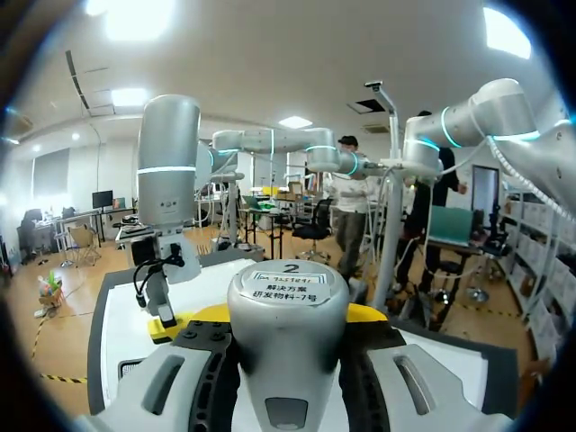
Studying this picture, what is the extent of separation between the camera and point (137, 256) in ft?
0.676

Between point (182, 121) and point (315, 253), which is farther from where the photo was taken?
point (315, 253)

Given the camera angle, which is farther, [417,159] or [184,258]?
[417,159]

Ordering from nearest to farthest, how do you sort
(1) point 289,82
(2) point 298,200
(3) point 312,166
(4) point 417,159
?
(4) point 417,159
(3) point 312,166
(1) point 289,82
(2) point 298,200

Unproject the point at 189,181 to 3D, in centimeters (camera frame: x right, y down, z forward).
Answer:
(-14.7, -6.0, 23.9)

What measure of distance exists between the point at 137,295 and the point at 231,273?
1.517 ft

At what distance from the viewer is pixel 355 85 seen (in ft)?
7.097

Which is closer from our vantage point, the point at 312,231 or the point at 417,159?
the point at 417,159

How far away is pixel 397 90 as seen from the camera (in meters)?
2.005

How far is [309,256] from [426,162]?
237.9 cm

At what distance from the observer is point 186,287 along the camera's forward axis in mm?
508

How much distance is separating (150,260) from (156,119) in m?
0.197

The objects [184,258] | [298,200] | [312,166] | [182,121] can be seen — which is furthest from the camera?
[298,200]

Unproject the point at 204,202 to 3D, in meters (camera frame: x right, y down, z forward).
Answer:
(-2.244, -0.536, 4.485)

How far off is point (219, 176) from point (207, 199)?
9.508 feet

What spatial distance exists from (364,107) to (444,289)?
3.185m

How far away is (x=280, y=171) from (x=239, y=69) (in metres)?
3.414

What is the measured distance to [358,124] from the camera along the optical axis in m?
3.785

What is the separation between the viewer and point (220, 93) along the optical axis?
2408mm

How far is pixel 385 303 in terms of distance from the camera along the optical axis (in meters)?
1.231

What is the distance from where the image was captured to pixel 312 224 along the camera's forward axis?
2.596m

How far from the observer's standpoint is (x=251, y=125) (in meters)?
4.055

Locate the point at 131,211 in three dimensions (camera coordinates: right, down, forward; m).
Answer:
(-3.809, -0.264, 3.316)
